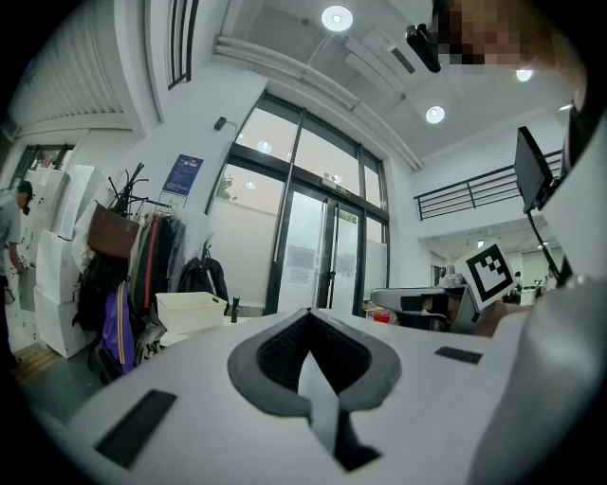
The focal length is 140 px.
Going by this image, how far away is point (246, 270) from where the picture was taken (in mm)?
1639

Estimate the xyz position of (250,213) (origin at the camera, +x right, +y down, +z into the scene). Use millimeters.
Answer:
(-706, -341, 1769)

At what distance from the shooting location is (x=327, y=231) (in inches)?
88.34

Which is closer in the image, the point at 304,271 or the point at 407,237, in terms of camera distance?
the point at 304,271

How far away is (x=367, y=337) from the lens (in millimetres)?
64

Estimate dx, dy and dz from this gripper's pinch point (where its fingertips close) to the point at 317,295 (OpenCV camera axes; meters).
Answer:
(0.167, 0.769, 1.930)

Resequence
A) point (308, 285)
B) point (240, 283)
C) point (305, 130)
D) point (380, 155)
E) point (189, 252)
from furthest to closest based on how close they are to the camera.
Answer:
point (380, 155) → point (305, 130) → point (308, 285) → point (240, 283) → point (189, 252)

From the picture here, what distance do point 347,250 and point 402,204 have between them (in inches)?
85.89

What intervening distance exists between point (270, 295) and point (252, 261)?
0.474 m

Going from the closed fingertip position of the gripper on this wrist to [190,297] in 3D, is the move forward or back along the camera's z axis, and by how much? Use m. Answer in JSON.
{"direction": "forward", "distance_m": 0.609}

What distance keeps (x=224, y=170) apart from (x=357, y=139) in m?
3.222

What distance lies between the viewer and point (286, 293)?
1.832 metres

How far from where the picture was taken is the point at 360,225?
2686mm

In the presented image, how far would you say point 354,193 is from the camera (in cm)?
264.3

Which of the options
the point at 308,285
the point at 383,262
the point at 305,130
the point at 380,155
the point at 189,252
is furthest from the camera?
the point at 380,155

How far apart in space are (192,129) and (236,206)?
1125 mm

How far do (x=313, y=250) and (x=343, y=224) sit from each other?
31.16 inches

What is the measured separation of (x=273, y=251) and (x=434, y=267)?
18.225ft

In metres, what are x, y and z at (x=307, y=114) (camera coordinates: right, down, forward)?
(0.050, -2.735, 2.512)

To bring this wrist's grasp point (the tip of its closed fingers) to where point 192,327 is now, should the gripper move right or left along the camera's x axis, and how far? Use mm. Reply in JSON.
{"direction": "left", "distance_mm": 563}

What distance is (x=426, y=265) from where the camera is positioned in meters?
3.558

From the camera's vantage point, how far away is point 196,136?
1.185 m

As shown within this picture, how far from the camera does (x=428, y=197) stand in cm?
325.8

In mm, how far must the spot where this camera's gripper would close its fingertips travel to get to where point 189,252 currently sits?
1299

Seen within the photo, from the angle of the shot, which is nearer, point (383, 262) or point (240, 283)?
point (240, 283)

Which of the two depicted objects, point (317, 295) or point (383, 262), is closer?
point (317, 295)

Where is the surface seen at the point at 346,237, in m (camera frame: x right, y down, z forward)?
(0.728, -0.046, 2.473)
